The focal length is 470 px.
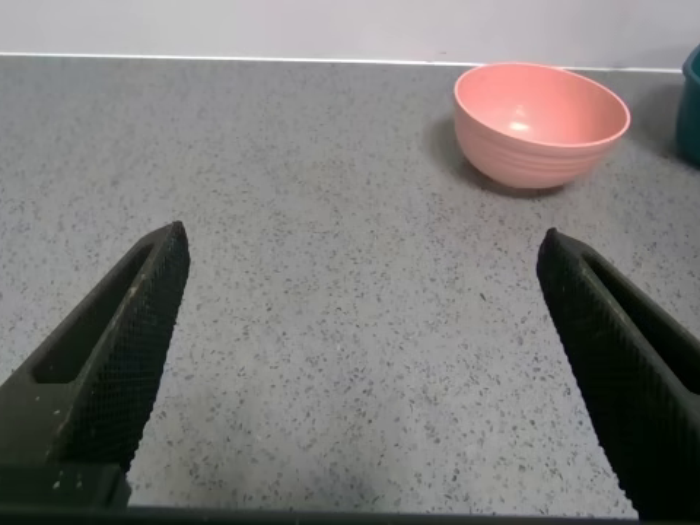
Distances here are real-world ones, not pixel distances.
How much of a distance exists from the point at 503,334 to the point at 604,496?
107 mm

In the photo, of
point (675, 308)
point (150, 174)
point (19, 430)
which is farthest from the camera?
point (150, 174)

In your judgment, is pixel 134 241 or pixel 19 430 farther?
pixel 134 241

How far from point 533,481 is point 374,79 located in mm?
486

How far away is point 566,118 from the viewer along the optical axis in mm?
478

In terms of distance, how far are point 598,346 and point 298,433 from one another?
20.6 centimetres

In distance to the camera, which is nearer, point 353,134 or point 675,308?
point 675,308

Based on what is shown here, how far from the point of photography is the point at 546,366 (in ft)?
1.02

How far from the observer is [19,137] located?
46.3 centimetres

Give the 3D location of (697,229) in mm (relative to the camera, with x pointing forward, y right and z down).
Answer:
(418, 297, -28)

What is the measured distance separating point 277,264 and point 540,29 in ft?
1.58

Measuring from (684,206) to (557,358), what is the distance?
0.24m

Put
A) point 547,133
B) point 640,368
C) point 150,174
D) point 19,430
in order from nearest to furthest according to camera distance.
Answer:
point 19,430 → point 640,368 → point 150,174 → point 547,133

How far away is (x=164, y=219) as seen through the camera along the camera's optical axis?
1.276 feet

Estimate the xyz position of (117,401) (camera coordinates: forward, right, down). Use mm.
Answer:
(80, -41, 24)

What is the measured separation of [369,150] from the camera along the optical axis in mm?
477

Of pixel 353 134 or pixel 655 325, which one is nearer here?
pixel 655 325

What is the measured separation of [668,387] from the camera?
7.8cm

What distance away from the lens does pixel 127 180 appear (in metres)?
0.42

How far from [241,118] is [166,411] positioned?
1.125 feet

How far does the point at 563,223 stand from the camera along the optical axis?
413 millimetres

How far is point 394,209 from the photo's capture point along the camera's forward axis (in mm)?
415

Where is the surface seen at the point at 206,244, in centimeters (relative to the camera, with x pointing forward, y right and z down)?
(37.1, -11.5, -1.5)
